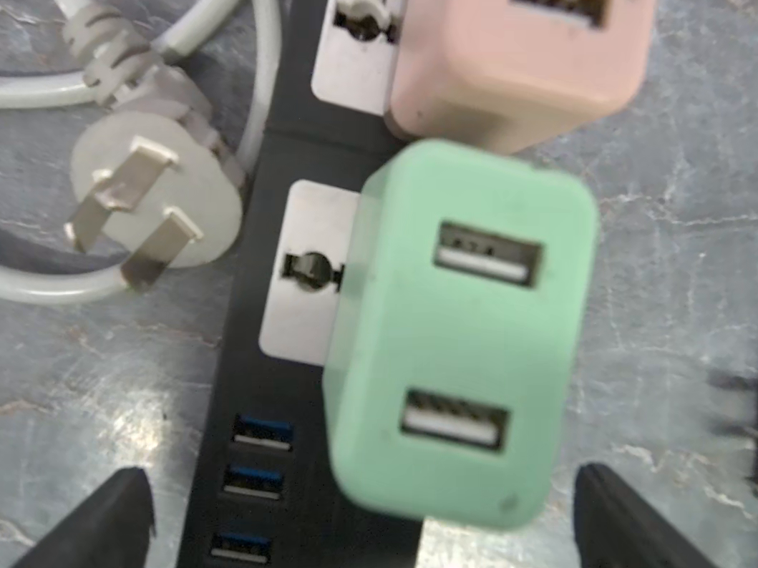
**Move the end effector until it points at the green USB plug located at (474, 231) — how far in each direction, sideways and vertical? A rough figure will do.**
Right: 0.02 meters, up: 0.06 meters.

